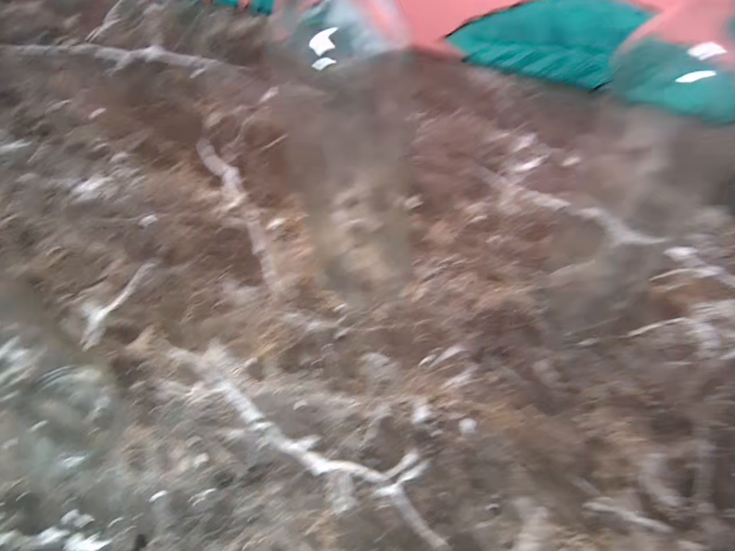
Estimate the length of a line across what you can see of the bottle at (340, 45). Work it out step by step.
Physical size ≈ 6.2 cm
Endpoints: (269, 47), (408, 45)
Size in the image = √((408 - 269)² + (47 - 45)²) = 139 px
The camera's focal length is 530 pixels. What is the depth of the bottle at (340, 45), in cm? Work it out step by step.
Depth = focal length × physical size / size in the image = 530 × 6.2 / 139 = 23.6 cm
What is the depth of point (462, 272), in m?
0.40
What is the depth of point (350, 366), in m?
0.36
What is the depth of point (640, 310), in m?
0.39
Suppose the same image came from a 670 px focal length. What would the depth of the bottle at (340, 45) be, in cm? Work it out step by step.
Depth = focal length × physical size / size in the image = 670 × 6.2 / 139 = 29.9 cm
